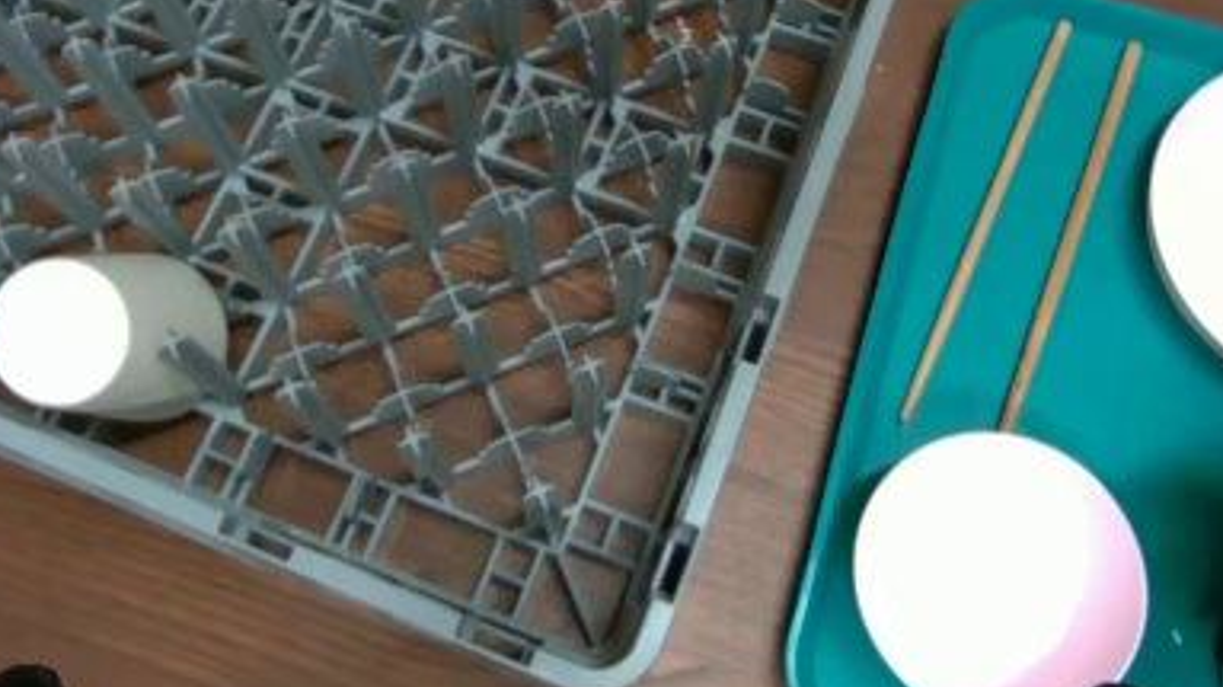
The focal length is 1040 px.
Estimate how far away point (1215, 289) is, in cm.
50.2
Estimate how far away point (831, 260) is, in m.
0.518
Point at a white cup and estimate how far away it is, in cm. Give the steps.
Position in the image: (84, 311)
Endpoints: (106, 257), (106, 413)
Size in the image = 413 - 257 = 156 px
Actual size ~ 6.0 cm
Depth = focal length * actual size / size in the image = 1040 * 6.0 / 156 = 40.0 cm
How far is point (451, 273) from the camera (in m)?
0.502
